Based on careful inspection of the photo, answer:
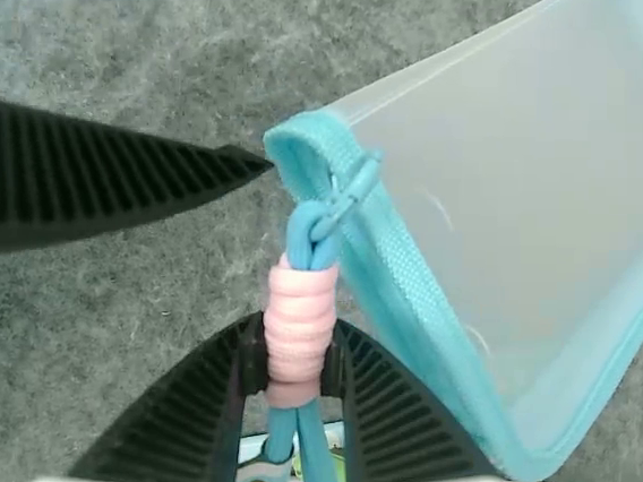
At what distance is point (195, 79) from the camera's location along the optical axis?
0.730 ft

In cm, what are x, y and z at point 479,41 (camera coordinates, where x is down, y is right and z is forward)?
(-9.2, 7.3, 23.6)

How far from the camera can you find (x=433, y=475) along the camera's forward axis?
8.3 centimetres

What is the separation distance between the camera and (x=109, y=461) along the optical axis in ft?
0.268

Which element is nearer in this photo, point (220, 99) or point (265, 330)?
point (265, 330)

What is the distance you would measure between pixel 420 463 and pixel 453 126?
0.541 feet

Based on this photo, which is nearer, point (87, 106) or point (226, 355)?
point (226, 355)

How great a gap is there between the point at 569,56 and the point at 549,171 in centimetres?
5.9

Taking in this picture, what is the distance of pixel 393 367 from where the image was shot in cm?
11.2

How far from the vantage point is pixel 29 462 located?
215mm

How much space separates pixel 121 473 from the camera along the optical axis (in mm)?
80

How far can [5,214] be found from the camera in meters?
0.093

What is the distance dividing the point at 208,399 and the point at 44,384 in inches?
5.96

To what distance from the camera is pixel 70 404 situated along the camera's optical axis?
217 millimetres

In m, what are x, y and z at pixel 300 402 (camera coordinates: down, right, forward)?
(0.041, -0.005, 0.128)

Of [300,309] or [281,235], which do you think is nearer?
[300,309]

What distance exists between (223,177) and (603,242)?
18.9 cm

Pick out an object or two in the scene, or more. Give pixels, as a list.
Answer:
- zip cord [314, 237]
